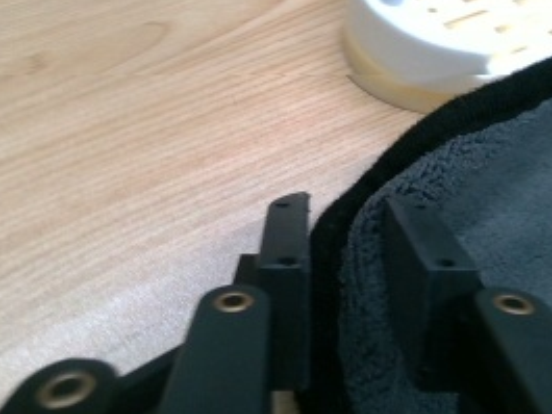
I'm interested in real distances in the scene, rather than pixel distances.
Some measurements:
<question>How far from the spot at (444, 356) is the spot at (234, 204)?</question>
<answer>67 millimetres</answer>
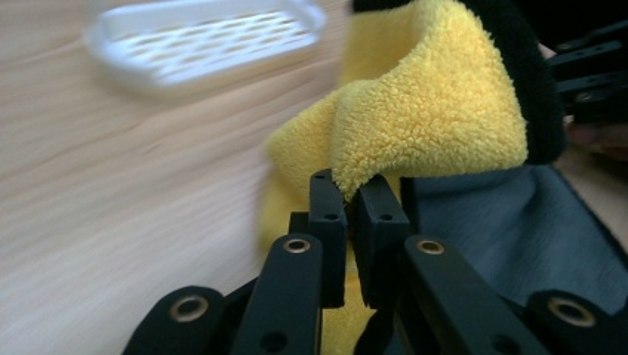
<question>How far from the spot at (233, 275) is the spot at (131, 51)?</question>
<answer>161 millimetres</answer>
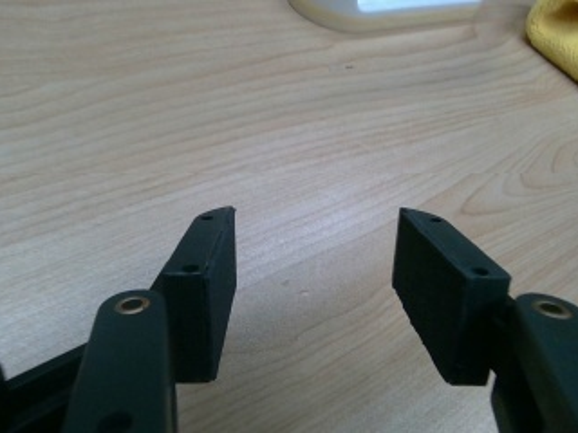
<question>How far from the spot at (246, 233) is the spot at (443, 100)?</question>
<answer>152 millimetres</answer>
